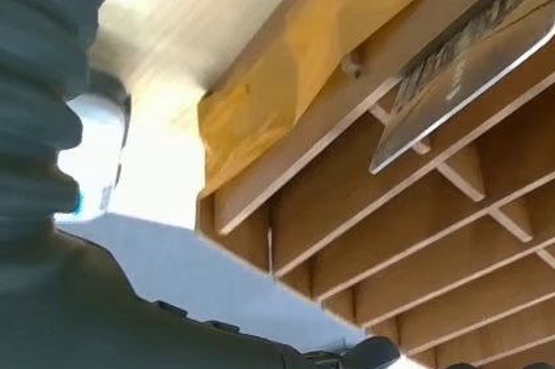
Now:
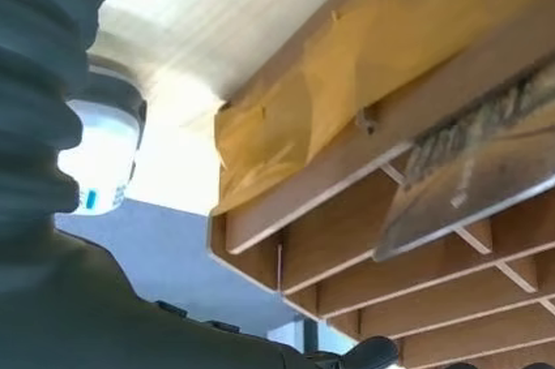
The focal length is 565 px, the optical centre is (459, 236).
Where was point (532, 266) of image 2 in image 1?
[524, 211]
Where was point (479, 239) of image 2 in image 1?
[470, 182]
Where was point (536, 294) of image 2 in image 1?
[531, 242]
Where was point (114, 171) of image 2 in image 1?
[101, 167]
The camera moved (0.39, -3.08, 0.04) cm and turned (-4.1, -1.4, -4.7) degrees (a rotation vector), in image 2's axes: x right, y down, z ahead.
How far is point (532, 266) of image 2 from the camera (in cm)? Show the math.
In image 1: (524, 211)
Lens distortion: small
Corrected for the turn = (524, 211) rotated by (4.1, 1.4, 4.7) degrees = (542, 176)
Disparity in y = 176 - 266 = -90 px
Pixels from centre = 176 - 236 = -60 px
Depth = (focal length * move down - pixels from centre * move ahead) / disparity = (565 * (-3.08) - (-60) * 0.04) / (-90) = (-1740.2 - (-2.4)) / (-90) = -1737.8 / (-90) = 19.3 cm
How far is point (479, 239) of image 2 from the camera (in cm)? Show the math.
In image 1: (470, 182)
Lens distortion: small
Corrected for the turn = (470, 182) rotated by (4.1, 1.4, 4.7) degrees = (490, 142)
Disparity in y = 142 - 239 = -97 px
Pixels from centre = 142 - 236 = -94 px
Depth = (focal length * move down - pixels from centre * move ahead) / disparity = (565 * (-3.08) - (-94) * 0.04) / (-97) = (-1740.2 - (-3.76)) / (-97) = -1736.44 / (-97) = 17.9 cm
